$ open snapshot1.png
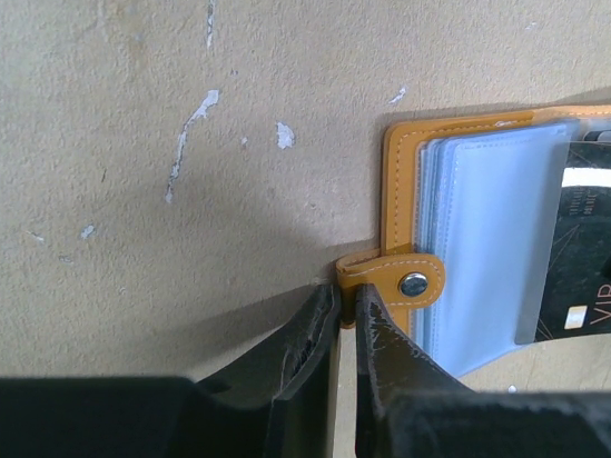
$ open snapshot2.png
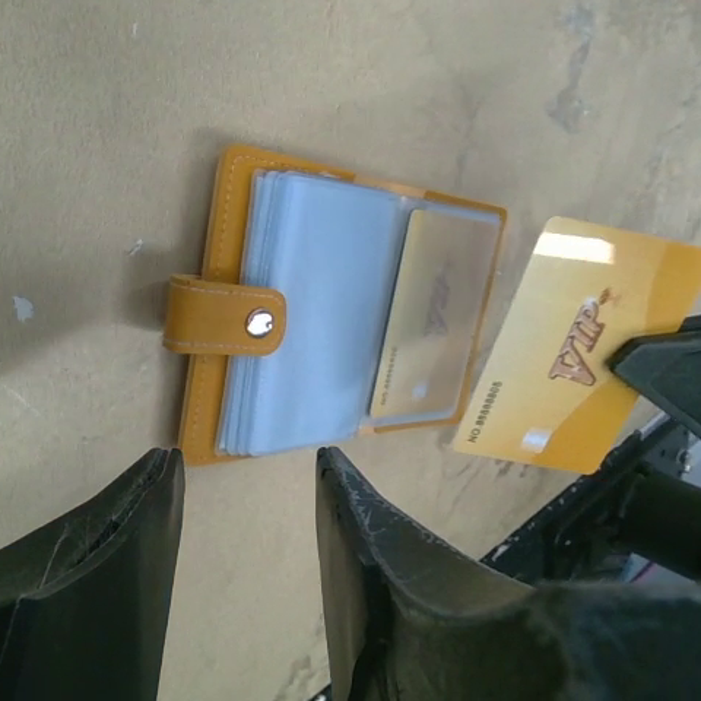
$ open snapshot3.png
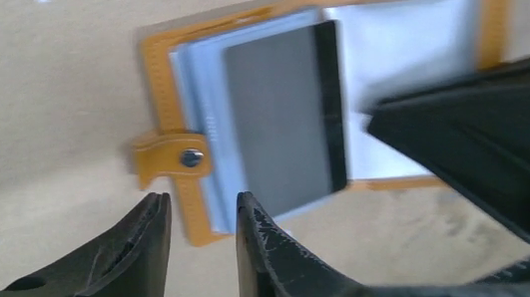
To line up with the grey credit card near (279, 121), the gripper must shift right.
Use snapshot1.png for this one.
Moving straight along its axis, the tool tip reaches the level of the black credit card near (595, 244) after 0.035 meters.
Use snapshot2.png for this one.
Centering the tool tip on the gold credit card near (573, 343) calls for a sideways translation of 0.100 meters right.
